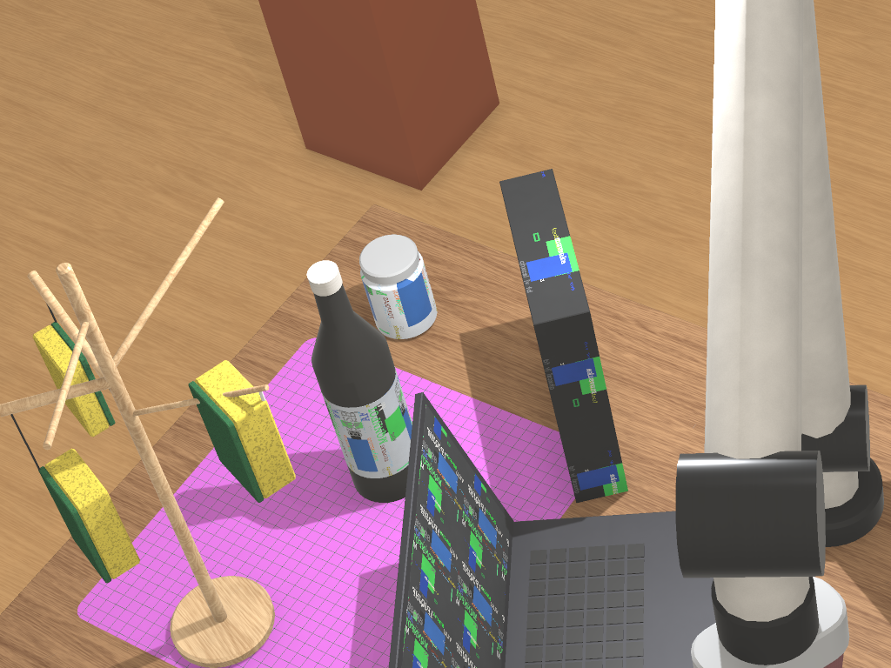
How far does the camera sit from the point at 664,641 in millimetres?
2124

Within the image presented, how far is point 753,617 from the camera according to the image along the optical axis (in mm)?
1490

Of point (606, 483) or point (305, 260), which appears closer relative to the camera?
point (606, 483)

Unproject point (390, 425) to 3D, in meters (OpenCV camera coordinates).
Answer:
(-0.054, 0.090, 2.241)

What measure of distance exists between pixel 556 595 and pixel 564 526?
0.082 m

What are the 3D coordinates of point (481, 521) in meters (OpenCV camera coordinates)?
(0.034, 0.178, 2.173)

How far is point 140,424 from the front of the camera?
2025mm

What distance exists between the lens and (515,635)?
2.161 metres

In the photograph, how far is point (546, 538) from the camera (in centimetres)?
223.1

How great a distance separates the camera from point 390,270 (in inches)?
94.29

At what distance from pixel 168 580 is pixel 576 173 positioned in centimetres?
168.4

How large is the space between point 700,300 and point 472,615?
1.559 meters

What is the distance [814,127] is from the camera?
1824 millimetres

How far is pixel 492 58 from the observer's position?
4.066m

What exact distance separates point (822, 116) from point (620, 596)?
55.7 cm

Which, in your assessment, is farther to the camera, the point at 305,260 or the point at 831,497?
the point at 305,260
